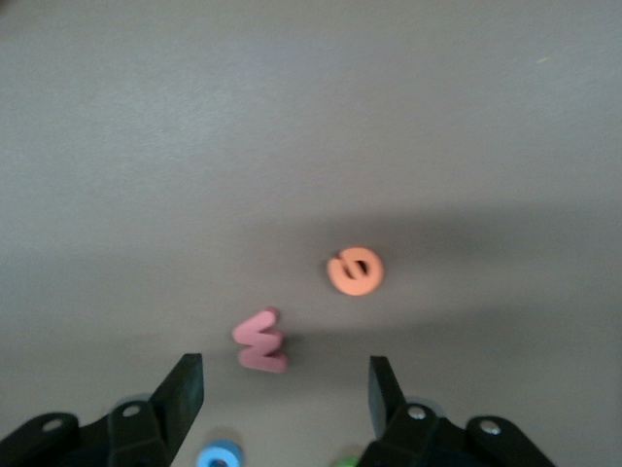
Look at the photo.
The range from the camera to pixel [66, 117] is 19.6 centimeters.
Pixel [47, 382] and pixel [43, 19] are 19.9 centimeters apart.
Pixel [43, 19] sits 18.9 centimeters from the camera.
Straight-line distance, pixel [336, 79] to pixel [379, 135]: 3.6 centimeters.
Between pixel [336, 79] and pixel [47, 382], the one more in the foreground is pixel [336, 79].
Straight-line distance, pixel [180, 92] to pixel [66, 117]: 6.2 centimeters.
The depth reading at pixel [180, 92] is 19.3 centimeters.
